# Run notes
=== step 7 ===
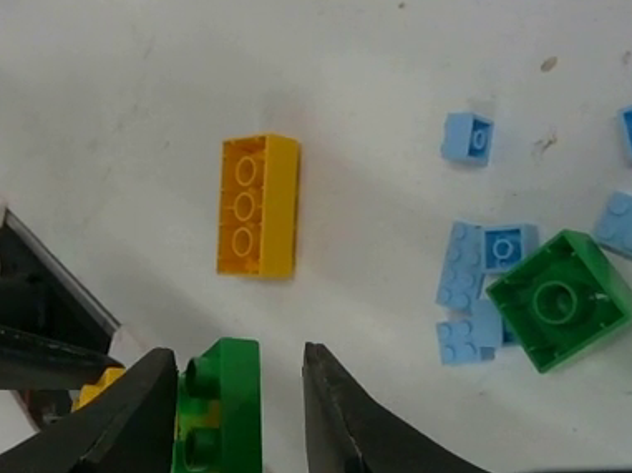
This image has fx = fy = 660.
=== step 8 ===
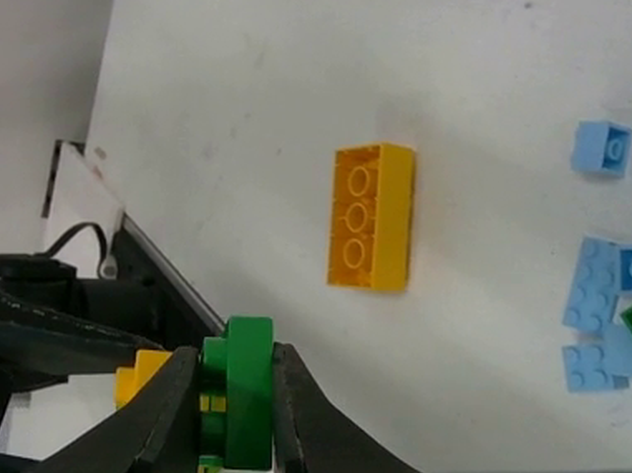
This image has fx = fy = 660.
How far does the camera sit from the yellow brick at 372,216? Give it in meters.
0.282
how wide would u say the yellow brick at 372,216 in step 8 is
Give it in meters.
0.036
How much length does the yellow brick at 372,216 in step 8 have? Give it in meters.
0.063
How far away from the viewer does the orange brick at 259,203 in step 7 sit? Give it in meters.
0.293
